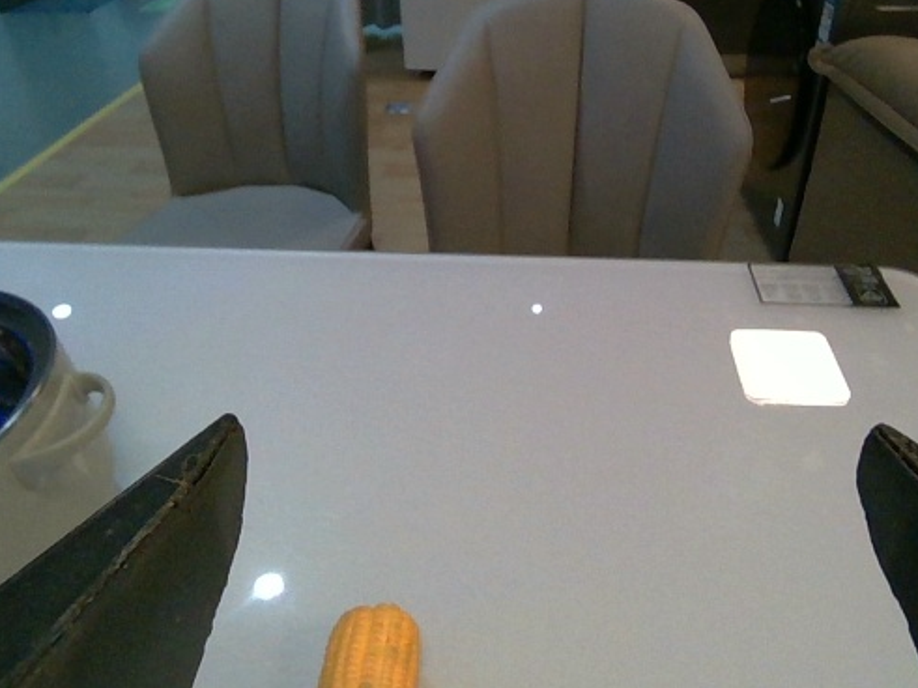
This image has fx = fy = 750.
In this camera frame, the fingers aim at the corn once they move down.
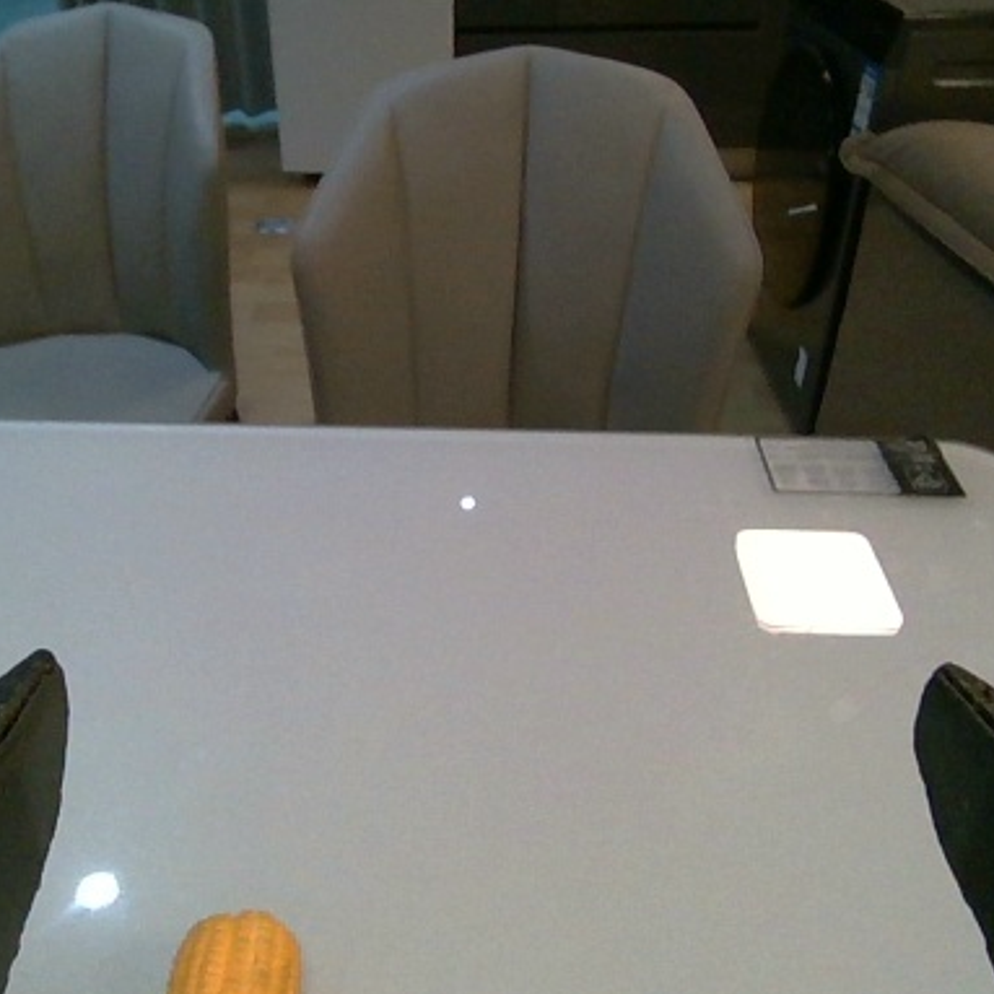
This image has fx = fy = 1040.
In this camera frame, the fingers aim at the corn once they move down.
